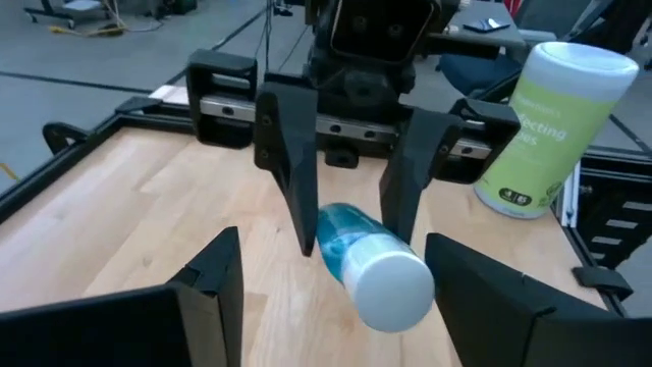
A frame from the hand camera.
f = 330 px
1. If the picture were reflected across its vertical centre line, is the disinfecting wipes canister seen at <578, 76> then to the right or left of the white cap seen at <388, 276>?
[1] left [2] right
[1] left
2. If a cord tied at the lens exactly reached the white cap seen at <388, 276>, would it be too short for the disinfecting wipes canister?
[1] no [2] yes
[2] yes
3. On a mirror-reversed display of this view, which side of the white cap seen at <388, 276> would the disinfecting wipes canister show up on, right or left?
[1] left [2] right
[1] left
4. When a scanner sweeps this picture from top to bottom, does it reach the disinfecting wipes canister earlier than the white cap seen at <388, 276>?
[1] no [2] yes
[2] yes
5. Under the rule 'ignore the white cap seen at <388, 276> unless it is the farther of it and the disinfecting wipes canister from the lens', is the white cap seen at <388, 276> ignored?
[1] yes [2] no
[1] yes
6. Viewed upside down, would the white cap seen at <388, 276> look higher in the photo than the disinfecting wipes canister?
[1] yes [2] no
[1] yes
